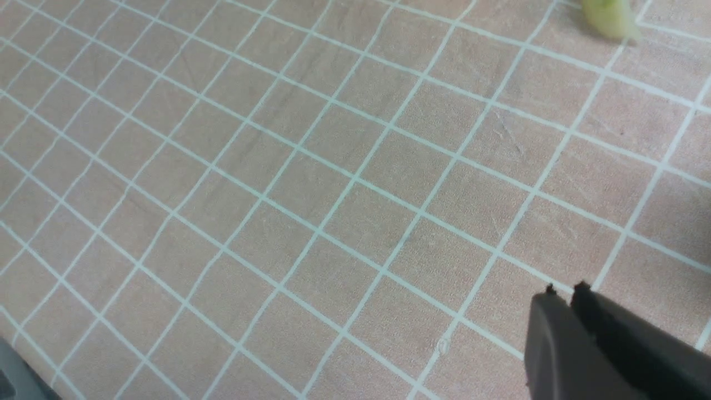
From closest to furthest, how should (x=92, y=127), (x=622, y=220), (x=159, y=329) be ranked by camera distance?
(x=622, y=220), (x=159, y=329), (x=92, y=127)

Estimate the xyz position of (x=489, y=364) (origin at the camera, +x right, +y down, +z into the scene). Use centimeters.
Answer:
(6.6, 7.9, 25.3)

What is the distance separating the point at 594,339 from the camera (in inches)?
3.88

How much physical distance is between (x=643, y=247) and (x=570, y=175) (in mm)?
51

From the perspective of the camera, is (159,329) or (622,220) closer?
(622,220)

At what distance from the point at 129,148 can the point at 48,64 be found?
13.7 cm

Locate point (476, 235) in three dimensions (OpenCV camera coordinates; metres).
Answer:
(0.065, 0.015, 0.275)

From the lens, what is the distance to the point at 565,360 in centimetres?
9.1

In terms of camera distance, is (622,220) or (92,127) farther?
(92,127)

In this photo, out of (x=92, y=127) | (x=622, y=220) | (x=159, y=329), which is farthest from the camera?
(x=92, y=127)

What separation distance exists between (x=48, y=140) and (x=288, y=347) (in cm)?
27.4

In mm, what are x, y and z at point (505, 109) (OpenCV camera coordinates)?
(87, -57, 296)

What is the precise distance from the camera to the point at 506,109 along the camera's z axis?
0.970 ft

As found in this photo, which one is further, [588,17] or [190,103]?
[190,103]

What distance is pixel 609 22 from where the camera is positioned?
29.3cm

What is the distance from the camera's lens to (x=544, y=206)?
0.884 feet

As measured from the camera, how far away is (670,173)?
0.838 feet

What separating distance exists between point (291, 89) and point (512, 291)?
200 mm

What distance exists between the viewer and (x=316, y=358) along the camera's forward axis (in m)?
0.282

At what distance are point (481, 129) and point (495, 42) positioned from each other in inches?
2.39

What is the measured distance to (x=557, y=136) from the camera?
0.920 ft

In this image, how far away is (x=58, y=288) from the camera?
35.7 cm

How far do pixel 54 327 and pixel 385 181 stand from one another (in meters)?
0.249
